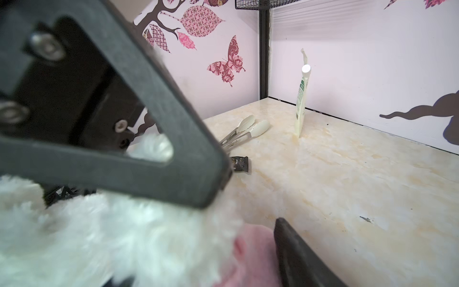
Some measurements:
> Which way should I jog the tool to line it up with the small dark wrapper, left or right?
right
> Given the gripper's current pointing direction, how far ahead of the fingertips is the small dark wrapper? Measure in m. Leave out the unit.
0.252
